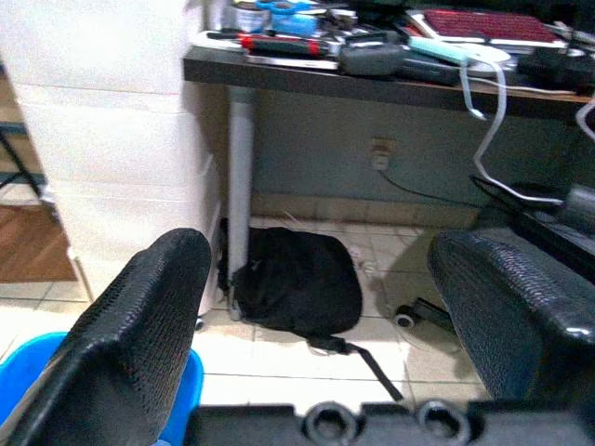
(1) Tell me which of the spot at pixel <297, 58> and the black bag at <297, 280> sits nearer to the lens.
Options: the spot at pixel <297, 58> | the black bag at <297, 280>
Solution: the spot at pixel <297, 58>
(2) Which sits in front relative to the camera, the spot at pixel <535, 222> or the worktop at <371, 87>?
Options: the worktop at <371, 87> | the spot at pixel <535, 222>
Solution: the worktop at <371, 87>
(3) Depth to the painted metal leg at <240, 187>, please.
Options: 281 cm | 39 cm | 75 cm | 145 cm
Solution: 75 cm
